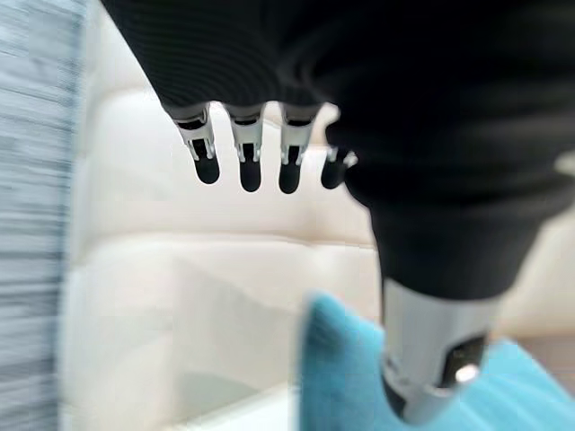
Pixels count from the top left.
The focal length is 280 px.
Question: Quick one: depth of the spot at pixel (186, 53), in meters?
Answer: The distance from the camera to the spot at pixel (186, 53) is 0.067 meters.

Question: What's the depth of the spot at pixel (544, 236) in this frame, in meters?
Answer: The spot at pixel (544, 236) has a depth from the camera of 0.609 meters.

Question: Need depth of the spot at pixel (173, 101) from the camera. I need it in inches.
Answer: The distance from the camera to the spot at pixel (173, 101) is 3.5 inches.

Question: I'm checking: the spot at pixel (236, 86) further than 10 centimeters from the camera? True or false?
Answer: false

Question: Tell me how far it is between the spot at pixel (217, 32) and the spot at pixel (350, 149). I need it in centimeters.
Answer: As the crow flies, the spot at pixel (217, 32) to the spot at pixel (350, 149) is 3.8 centimeters.

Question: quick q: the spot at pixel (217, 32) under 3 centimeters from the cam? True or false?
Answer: false

